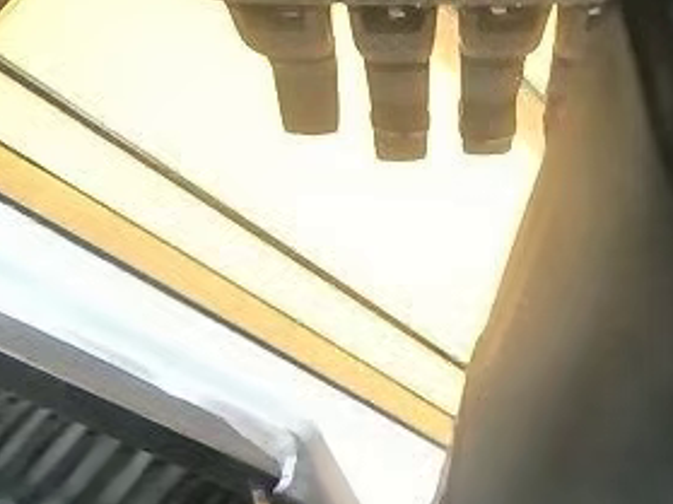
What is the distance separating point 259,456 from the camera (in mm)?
450

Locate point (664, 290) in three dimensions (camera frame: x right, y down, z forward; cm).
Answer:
(2.6, 0.3, 5.4)

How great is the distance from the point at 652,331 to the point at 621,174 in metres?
0.01

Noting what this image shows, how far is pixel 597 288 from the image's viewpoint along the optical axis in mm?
59

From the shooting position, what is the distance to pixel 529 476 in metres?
0.07

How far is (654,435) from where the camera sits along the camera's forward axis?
0.200ft

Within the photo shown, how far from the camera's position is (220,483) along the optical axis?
0.44 metres

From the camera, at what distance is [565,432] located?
0.07m

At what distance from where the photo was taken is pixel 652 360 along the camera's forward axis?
0.189 ft

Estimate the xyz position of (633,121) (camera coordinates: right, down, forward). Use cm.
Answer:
(2.2, -1.0, 5.2)

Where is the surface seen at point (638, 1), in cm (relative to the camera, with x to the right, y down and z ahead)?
(2.3, -1.9, 5.2)

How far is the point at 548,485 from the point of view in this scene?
0.07m

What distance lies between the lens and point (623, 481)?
0.07m
